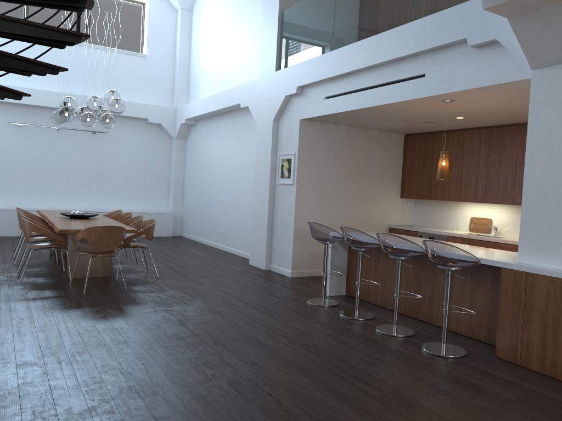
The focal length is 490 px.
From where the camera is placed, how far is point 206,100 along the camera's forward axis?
10.8 metres

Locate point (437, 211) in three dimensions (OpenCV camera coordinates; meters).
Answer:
(2.74, 0.02, 8.55)

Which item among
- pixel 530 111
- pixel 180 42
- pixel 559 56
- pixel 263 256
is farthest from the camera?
pixel 180 42

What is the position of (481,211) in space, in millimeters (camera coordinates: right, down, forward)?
(3196, 22, 7775)

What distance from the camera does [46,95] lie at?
11.1 m

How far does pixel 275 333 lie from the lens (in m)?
4.71

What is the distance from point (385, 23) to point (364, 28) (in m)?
0.40

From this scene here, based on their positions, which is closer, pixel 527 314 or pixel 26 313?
pixel 527 314

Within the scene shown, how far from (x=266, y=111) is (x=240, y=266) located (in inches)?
108

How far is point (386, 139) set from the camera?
8.57 meters

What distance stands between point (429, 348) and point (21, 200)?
1013 centimetres

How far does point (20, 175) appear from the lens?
11200 millimetres

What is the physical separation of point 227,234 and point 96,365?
268 inches

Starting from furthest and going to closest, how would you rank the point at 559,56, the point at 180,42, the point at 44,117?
the point at 180,42 → the point at 44,117 → the point at 559,56

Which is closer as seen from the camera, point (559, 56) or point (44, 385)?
point (44, 385)

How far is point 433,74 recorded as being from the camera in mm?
5301

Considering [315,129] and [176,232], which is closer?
[315,129]

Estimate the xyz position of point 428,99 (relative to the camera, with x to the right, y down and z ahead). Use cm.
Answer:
(167, -126, 553)

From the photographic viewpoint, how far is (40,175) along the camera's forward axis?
11405 mm

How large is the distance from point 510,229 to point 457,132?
172 cm

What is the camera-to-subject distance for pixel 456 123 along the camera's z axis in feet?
23.5

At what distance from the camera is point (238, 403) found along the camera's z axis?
313cm

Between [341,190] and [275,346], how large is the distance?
14.0 ft
